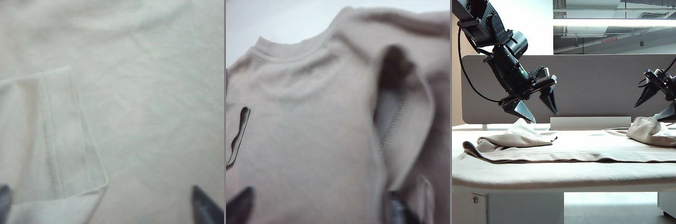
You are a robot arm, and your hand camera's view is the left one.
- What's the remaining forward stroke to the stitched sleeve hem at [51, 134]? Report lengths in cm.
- It's 6.9 cm.
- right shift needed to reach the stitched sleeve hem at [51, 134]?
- No.
